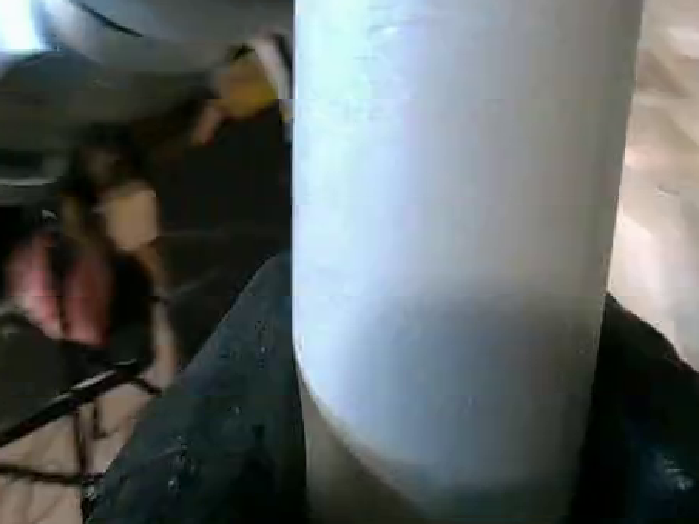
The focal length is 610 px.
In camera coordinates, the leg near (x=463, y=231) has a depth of 63 mm.
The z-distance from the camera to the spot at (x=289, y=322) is 83 mm.
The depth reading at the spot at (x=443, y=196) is 63 mm.
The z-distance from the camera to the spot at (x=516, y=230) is 63 mm.
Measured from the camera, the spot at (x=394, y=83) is 62 mm away.
